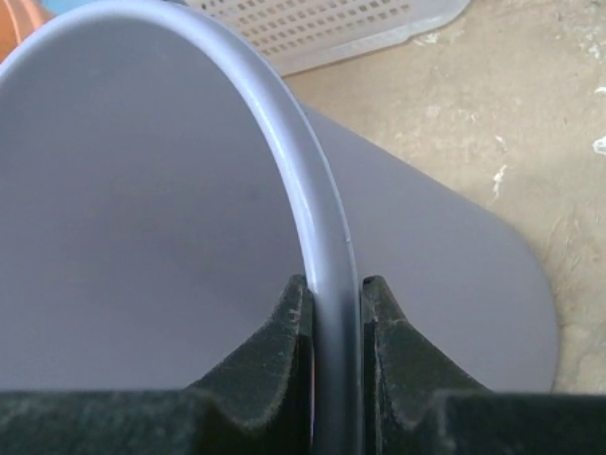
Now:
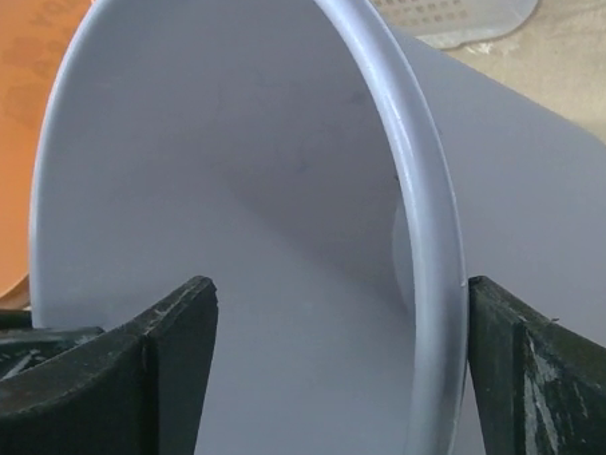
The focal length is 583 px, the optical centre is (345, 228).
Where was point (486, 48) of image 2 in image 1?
[433, 38]
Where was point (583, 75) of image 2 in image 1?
[530, 49]
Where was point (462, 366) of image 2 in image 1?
moved
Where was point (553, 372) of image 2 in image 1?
on the gripper
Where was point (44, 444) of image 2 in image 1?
on the gripper
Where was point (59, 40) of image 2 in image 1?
hidden
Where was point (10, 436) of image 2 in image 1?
on the gripper
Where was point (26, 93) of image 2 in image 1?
out of view
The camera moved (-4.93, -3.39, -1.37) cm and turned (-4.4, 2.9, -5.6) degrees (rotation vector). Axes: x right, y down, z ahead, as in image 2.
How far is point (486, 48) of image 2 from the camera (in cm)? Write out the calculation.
Match in image 1: (433, 38)
Lens distortion: small
With the camera's turn undone = (433, 38) rotated by (4.4, -2.9, 5.6) degrees = (426, -3)
Shift in x = 426 - 486 = -60 px
Pixels from centre = 426 - 345 = 81 px
Depth = (focal length * move right - pixels from centre * move ahead) / shift = (583 * (-4.93) - 81 * (-1.37)) / (-60) = (-2874.19 - (-110.97)) / (-60) = -2763.22 / (-60) = 46.1 cm
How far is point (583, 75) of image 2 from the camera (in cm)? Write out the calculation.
Match in image 1: (530, 49)
Lens distortion: small
With the camera's turn undone = (530, 49) rotated by (4.4, -2.9, 5.6) degrees = (521, 20)
Shift in x = 521 - 583 = -62 px
Pixels from centre = 521 - 345 = 176 px
Depth = (focal length * move right - pixels from centre * move ahead) / shift = (583 * (-4.93) - 176 * (-1.37)) / (-62) = (-2874.19 - (-241.12)) / (-62) = -2633.07 / (-62) = 42.5 cm
